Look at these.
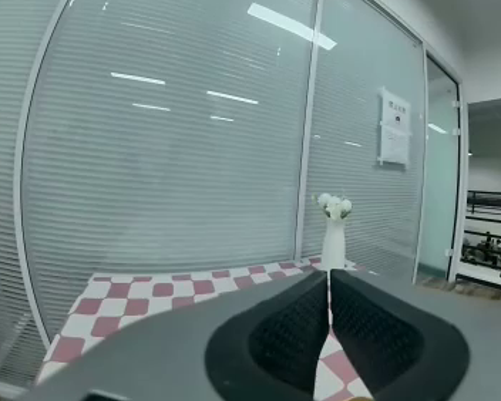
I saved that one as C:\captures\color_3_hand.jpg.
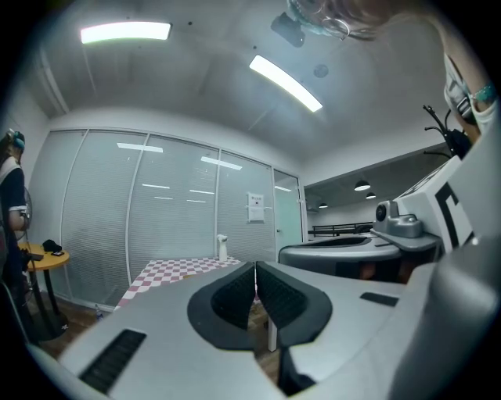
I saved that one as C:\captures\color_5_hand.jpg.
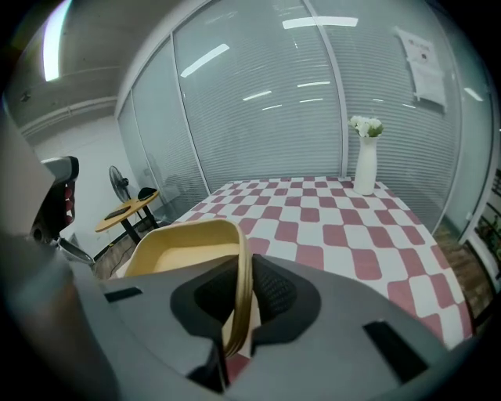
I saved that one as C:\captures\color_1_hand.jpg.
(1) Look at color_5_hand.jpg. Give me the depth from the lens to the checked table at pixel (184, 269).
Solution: Roughly 93.5 cm
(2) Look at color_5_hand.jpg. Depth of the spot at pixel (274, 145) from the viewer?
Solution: Roughly 252.3 cm
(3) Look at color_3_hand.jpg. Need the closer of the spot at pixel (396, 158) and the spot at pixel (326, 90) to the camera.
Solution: The spot at pixel (326, 90)
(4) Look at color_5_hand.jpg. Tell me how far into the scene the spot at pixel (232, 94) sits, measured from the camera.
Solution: Roughly 170.5 cm
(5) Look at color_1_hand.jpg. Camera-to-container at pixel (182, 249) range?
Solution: Roughly 14.3 cm
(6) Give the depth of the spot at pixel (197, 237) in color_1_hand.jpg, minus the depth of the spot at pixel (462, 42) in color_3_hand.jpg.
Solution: -111.7 cm
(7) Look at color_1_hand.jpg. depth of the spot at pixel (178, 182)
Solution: Roughly 125.5 cm
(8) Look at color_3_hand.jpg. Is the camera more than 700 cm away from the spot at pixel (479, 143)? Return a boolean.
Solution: False
